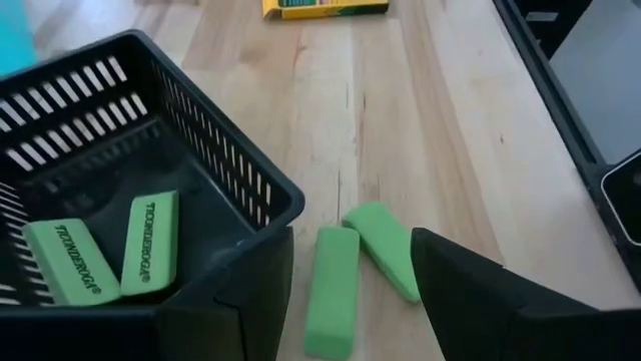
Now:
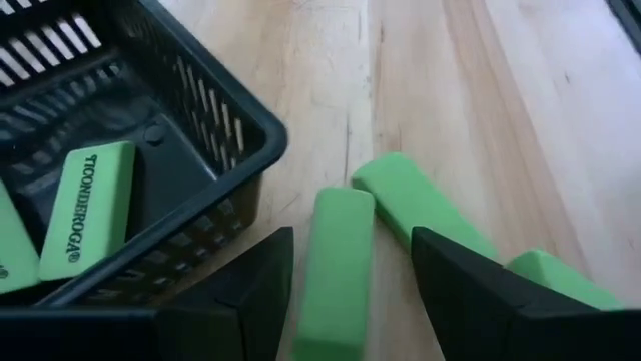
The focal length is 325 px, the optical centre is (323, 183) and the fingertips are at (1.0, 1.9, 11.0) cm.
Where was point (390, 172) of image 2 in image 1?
[370, 216]
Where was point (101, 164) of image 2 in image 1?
[159, 210]
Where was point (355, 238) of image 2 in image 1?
[345, 264]
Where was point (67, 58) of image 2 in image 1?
[122, 124]
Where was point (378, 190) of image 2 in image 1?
[362, 229]
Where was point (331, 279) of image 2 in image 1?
[329, 292]
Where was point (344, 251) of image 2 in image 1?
[338, 273]
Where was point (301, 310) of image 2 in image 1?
[309, 315]
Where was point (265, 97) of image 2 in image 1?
[277, 158]
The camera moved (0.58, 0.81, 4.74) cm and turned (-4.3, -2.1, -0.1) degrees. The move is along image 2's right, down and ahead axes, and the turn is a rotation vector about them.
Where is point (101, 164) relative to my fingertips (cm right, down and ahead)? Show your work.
Match in image 1: (159, 210)
Lens distortion: small
Corrected for the turn = (159, 210) rotated by (4.3, 2.1, 0.1) degrees = (174, 185)
Shift in x = 174 − 101 = 73 px
Pixels from centre = 174 − 323 = -149 px
Depth = (focal length × move right − pixels from centre × move ahead) ÷ shift = (325 × 0.58 − (-149) × 4.74) ÷ 73 = (188.5 − (-706.26)) ÷ 73 = 894.76 ÷ 73 = 12.3 cm
Right of the camera = (x − centre x) × depth ÷ focal length = (101 − 323) × 12.3 ÷ 325 = -8.4 cm
Down from the camera = (y − centre y) × depth ÷ focal length = (164 − 183) × 12.3 ÷ 325 = -0.7 cm
Offset = (right, down, depth) − fingertips = (-8.4, -0.7, 12.3) − (1.0, 1.9, 11.0) = (-9.4, -2.6, 1.3) cm
Between the fingers? no
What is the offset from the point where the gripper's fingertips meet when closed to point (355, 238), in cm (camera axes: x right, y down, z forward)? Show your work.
Match in image 1: (345, 264)
Lens distortion: small
Corrected for the turn = (345, 264) rotated by (4.3, 2.1, 0.1) degrees = (356, 239)
Shift in x = 356 − 355 = 1 px, too small to triangulate
Depth by eye ≈ 11.0 cm
Right of the camera = (x − centre x) × depth ÷ focal length = (355 − 323) × 11.0 ÷ 325 = 1.1 cm
Down from the camera = (y − centre y) × depth ÷ focal length = (238 − 183) × 11.0 ÷ 325 = 1.9 cm
Offset = (right, down, depth) − fingertips = (1.1, 1.9, 11.0) − (1.0, 1.9, 11.0) = (0.1, 0.0, 0.0) cm
Between the fingers? yes
